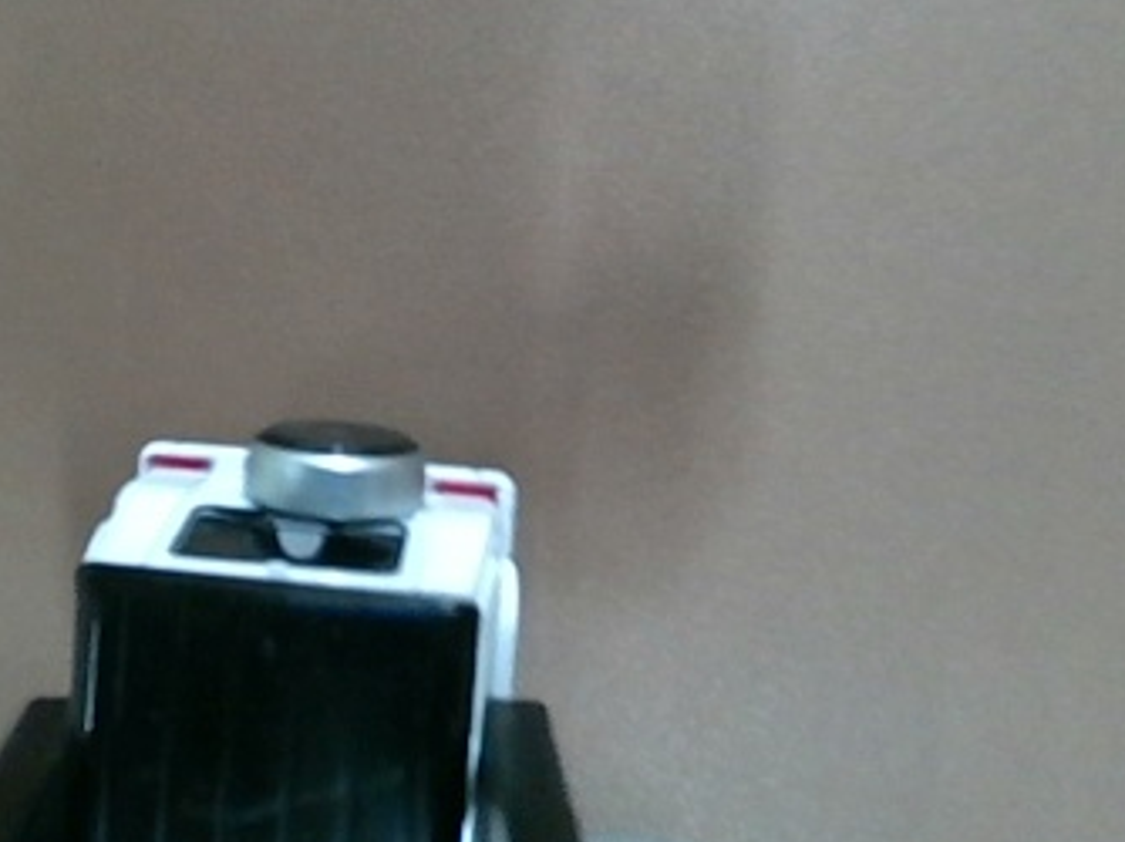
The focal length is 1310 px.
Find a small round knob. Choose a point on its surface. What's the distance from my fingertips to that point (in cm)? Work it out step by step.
Where the fingertips would meet: pixel (293, 772), depth ~ 16.4 cm
Small round knob: pixel (314, 469), depth ~ 13.9 cm
Ahead = object depth - fingertip depth = 13.9 - 16.4 = -2.5 cm
Right of the fingertips ~ 0.4 cm
Down from the fingertips ~ -4.1 cm
Distance = sqrt(ahead**2 + right**2 + down**2) = sqrt((-2.5)**2 + 0.4**2 + (-4.1)**2) = 4.8 cm
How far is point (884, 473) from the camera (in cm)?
15.5
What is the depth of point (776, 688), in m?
0.159
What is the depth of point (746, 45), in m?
0.152
